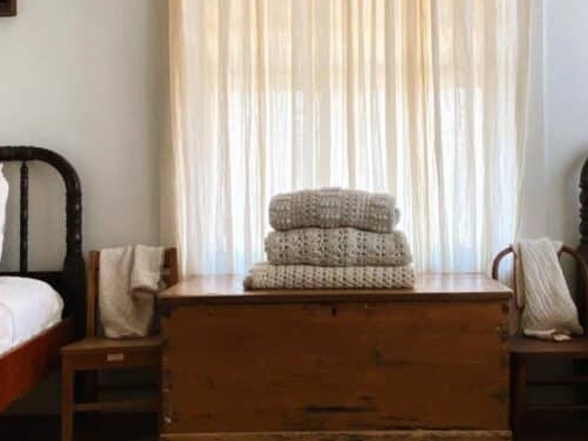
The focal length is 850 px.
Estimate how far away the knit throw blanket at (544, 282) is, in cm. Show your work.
Opposite edges: (528, 238), (554, 340)
Real span ≈ 36.0 cm
Span in the image = √((554 - 528)² + (340 - 238)²) = 105 px
Distance = focal length · real span / span in the image = 850 · 36.0 / 105 = 291.4 cm
